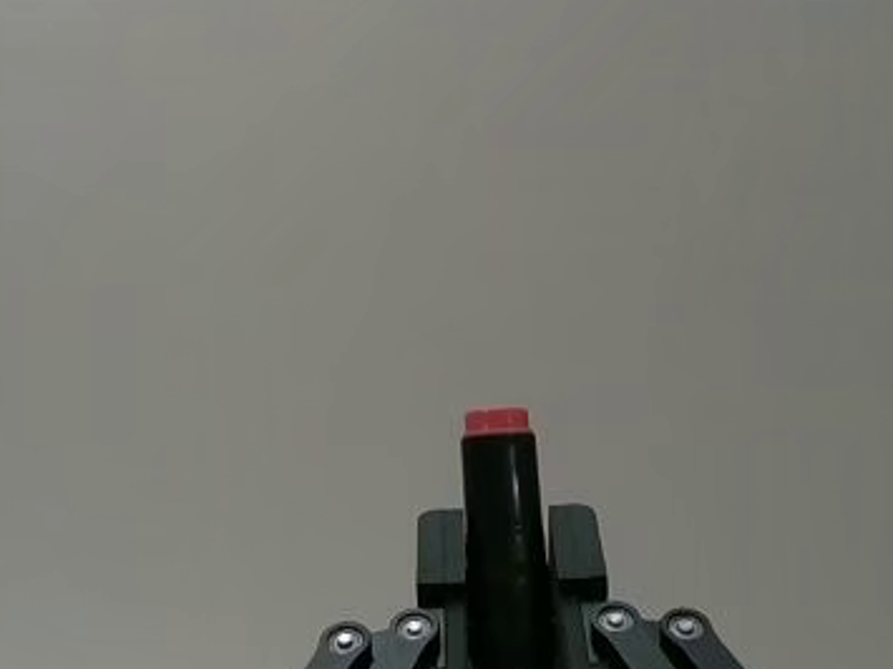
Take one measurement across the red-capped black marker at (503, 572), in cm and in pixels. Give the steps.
Physical size ≈ 1.2 cm
Endpoints: (466, 575), (547, 570)
Size in the image = √((547 − 466)² + (575 − 570)²) = 81 px
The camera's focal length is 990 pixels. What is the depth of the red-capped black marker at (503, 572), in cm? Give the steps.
Depth = focal length × physical size / size in the image = 990 × 1.2 / 81 = 14.7 cm
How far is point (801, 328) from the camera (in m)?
0.34
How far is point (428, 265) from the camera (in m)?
0.40
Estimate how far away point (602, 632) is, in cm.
13.4
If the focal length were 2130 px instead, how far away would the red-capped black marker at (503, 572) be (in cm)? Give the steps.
Depth = focal length × physical size / size in the image = 2130 × 1.2 / 81 = 31.6 cm
